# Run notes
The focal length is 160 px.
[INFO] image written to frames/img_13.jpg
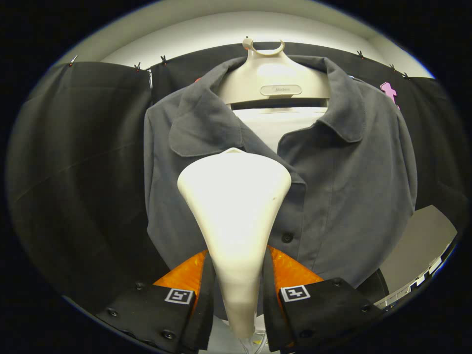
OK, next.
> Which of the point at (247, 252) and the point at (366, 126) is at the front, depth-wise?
The point at (247, 252).
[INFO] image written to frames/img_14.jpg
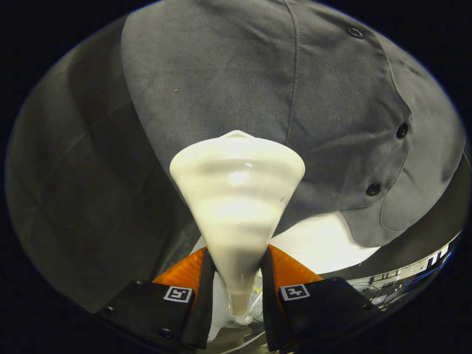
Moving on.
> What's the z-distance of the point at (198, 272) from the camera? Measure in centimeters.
8.7cm.
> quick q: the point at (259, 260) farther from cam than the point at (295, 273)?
Yep.
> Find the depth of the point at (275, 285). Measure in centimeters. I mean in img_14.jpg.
6.9cm.
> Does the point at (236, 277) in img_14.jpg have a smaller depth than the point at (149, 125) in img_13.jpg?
Yep.
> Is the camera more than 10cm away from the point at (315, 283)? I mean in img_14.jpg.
Nope.
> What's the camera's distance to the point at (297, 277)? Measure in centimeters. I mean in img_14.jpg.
7.4cm.
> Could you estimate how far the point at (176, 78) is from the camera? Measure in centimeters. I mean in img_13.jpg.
62.7cm.
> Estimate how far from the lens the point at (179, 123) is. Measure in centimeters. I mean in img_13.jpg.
17.5cm.
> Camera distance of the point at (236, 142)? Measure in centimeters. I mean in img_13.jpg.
15.6cm.
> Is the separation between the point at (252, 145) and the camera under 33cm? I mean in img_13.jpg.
Yep.
